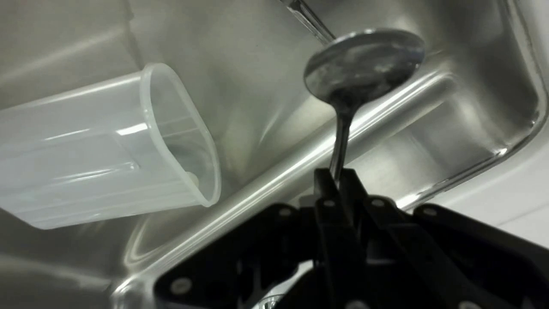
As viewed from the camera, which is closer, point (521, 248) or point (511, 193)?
point (521, 248)

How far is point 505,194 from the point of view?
0.293 meters

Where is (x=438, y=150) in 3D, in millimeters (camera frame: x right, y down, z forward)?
(158, -5, 307)

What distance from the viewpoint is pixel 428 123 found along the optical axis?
0.320 m

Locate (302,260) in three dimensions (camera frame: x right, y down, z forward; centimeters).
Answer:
(1.0, 4.2, 12.7)

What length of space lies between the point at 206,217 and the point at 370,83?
39.8 centimetres

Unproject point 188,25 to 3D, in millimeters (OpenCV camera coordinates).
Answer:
(-76, -112, 271)

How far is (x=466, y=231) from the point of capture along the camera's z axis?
0.353 ft

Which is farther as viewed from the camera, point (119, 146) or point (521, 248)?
point (119, 146)

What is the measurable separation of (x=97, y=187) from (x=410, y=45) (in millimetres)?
287

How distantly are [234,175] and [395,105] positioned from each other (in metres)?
0.221

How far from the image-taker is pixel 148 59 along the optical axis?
290 millimetres

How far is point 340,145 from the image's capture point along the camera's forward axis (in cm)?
16.8

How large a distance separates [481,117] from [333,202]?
236 millimetres

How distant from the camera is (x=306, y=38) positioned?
0.969ft

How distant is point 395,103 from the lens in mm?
344

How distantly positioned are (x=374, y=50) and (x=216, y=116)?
24.4 centimetres

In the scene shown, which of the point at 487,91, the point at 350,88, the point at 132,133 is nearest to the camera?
the point at 350,88

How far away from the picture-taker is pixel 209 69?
0.306 metres

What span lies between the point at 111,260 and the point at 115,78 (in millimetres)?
400

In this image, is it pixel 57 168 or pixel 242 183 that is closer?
pixel 57 168

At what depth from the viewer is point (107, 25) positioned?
0.858 ft

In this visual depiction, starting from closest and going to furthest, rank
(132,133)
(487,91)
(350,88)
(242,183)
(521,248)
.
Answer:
1. (521,248)
2. (350,88)
3. (132,133)
4. (487,91)
5. (242,183)
